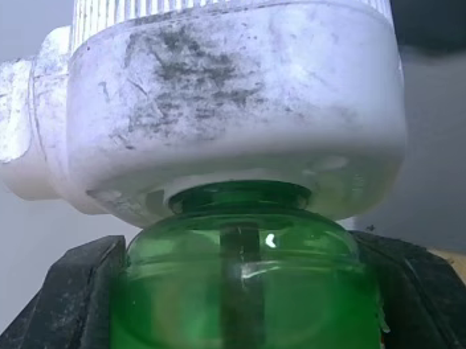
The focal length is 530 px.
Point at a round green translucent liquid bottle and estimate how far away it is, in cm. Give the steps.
Pixel: (289, 306)
Edge pixels: (113, 319), (380, 319)
Size in the image = 380 - 113 = 267 px
Actual size ≈ 3.9 cm
Depth = focal length * actual size / size in the image = 530 * 3.9 / 267 = 7.7 cm
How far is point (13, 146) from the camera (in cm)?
8.2
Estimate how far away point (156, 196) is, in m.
0.081
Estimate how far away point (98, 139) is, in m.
0.070
